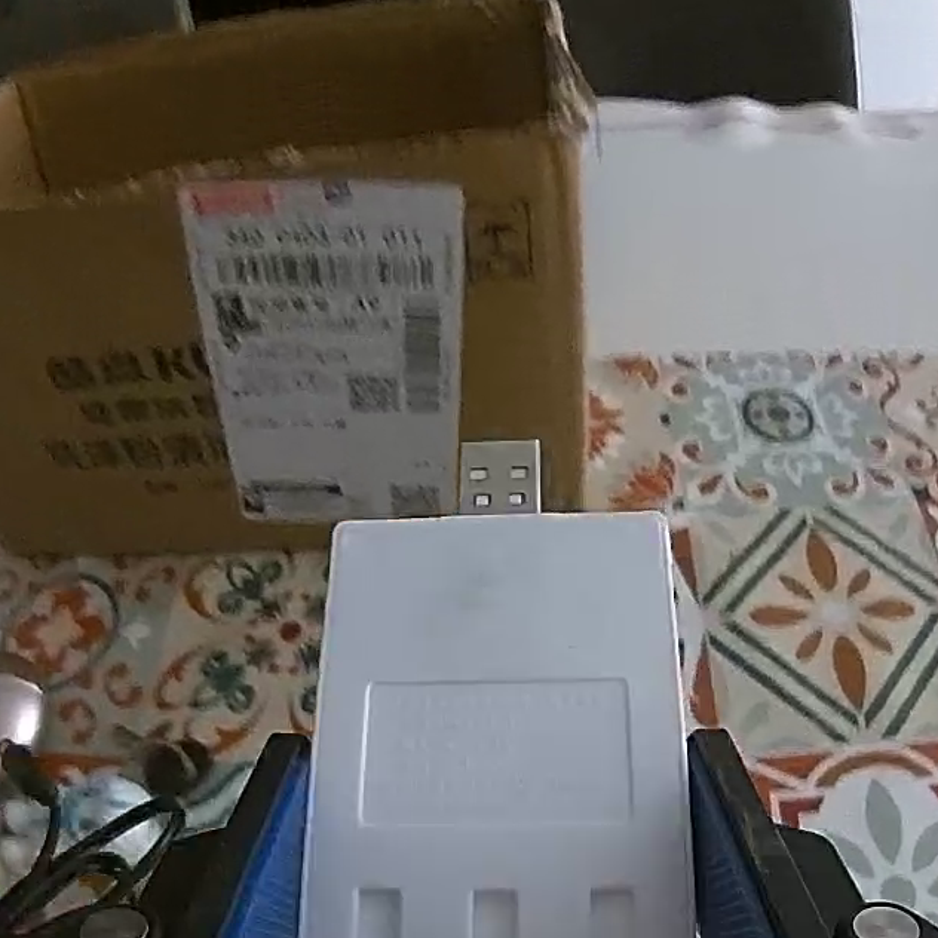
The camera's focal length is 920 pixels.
Question: If the camera had to face away from the brown cardboard box seen at (x=17, y=272), which way would it rotate, left or right?
Answer: right

Question: Is the horizontal gap from the brown cardboard box seen at (x=17, y=272) to the left edge bigger than half the image width?
Answer: no

